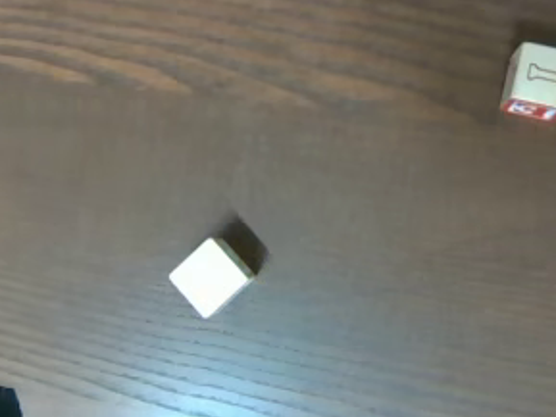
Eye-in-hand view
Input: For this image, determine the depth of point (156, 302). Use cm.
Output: Roughly 35.7 cm.
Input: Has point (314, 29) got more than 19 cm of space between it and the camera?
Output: Yes.
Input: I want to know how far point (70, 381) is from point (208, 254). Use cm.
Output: Roughly 11.7 cm.
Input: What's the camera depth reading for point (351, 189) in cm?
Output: Roughly 34.7 cm.
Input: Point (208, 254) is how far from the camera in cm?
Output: Roughly 32.4 cm.
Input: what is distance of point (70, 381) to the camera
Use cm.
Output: Roughly 36.0 cm.
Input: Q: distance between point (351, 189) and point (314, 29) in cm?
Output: Roughly 9.4 cm.
